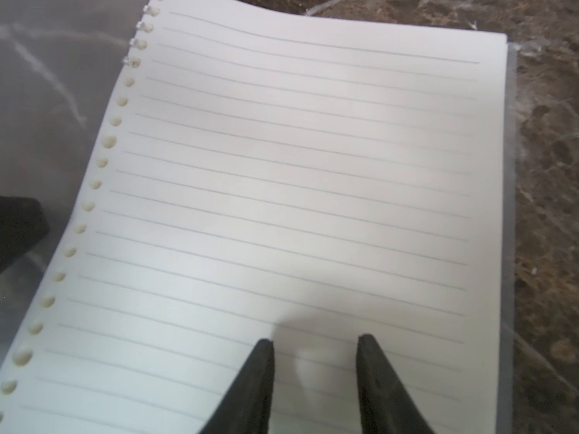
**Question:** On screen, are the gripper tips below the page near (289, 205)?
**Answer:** yes

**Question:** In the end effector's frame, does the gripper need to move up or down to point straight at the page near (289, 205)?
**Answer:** up

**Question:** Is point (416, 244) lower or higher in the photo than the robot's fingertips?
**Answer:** higher

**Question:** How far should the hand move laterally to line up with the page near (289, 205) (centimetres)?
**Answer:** 1.2 cm left

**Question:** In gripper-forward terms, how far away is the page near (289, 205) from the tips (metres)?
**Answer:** 0.040 m

